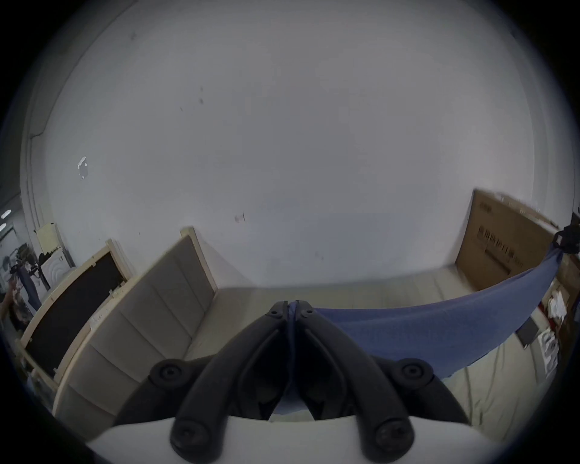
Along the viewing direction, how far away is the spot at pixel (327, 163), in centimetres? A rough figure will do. 61 centimetres
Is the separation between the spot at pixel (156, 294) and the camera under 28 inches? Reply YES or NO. YES
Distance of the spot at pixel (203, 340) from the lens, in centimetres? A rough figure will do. 59 centimetres
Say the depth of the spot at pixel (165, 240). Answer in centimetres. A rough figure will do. 81 centimetres
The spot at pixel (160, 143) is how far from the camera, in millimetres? 593 millimetres
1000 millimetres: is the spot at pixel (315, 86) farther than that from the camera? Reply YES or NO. NO
